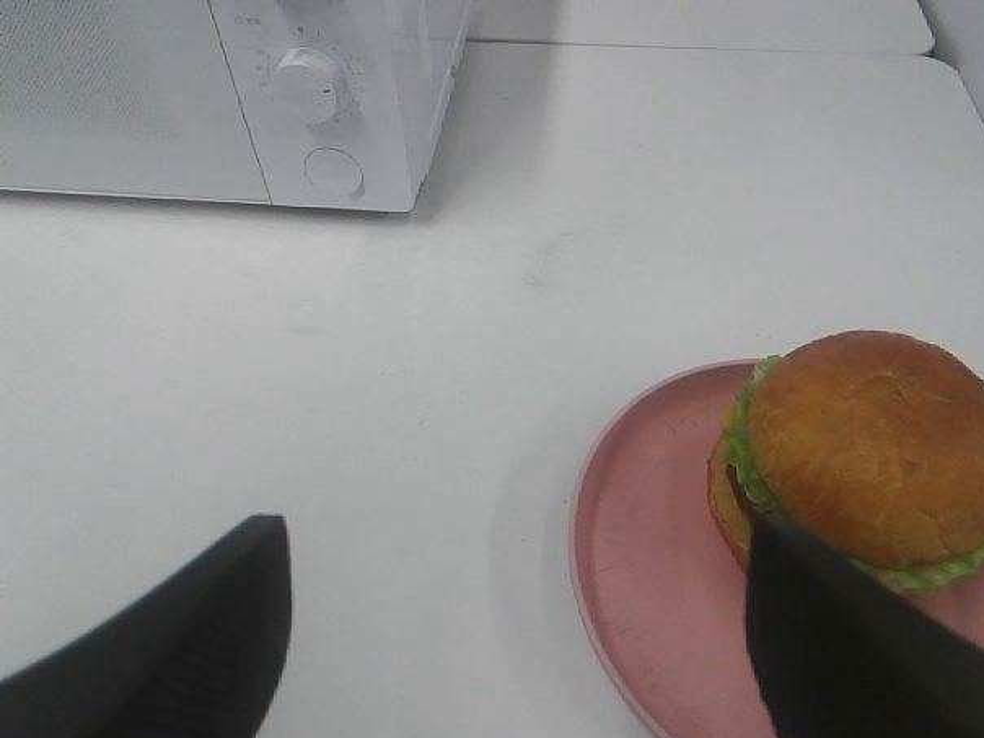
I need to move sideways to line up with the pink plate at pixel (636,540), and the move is 5.8 cm to the right.
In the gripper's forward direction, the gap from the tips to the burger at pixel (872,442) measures 17.2 cm.
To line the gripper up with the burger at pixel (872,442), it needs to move 13.5 cm to the right.
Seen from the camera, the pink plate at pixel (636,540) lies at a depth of 38.0 cm.
